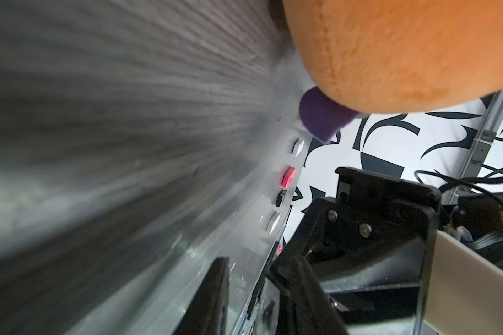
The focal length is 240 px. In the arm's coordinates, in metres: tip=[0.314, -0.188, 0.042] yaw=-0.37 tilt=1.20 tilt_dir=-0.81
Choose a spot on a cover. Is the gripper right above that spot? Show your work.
Cover: at (266, 312)
Where the gripper would land: (196, 242)
Offset right in the image ≈ -0.009 m (measured parallel to the ground, though from here the point appears right of the landing spot)
Offset up in the image ≈ -0.014 m
Image right, in the arm's axes = (cos(yaw), sin(yaw)) = (cos(-0.37), sin(-0.37)) = (0.932, -0.362)
Image up, in the arm's axes = (-sin(yaw), cos(yaw)) = (0.362, 0.932)
Move = offset right · image right + offset up · image up = -0.009 · (0.932, -0.362) + (-0.014) · (0.362, 0.932) = (-0.013, -0.010) m
New position = tip + move = (0.314, -0.188) + (-0.013, -0.010) = (0.301, -0.198) m
Distance to move = √((-0.013)² + (-0.010)²) = 0.016 m
Lined up (within 0.02 m)? 0.016 < 0.02, so yes
